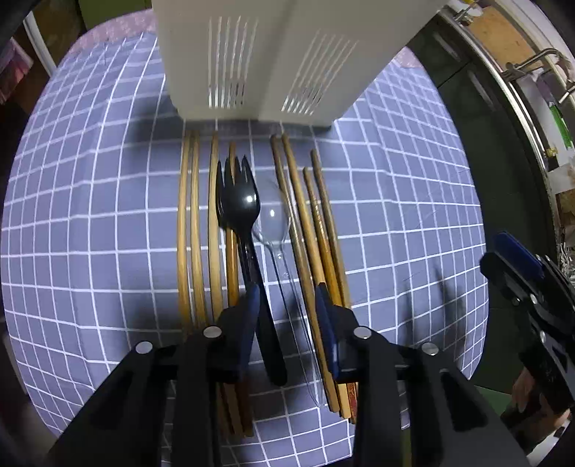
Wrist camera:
**How much more distant from the viewpoint is the point at 302,205 than the point at 232,59? No need to be exact.**
~6 cm.

**How much more distant from the viewpoint is the point at 400,208 than the point at 276,68? No need to be exact.**
~8 cm.

**How much more distant from the viewpoint is the point at 341,390 than the point at 102,282? No need to be exact.**
~3 cm.

**How far into the scene is the point at 350,292, counting from the camera? No need to be exact.**
~17 cm.

**how far the point at 400,208 from the point at 302,205
No need to be exact.**
~10 cm.

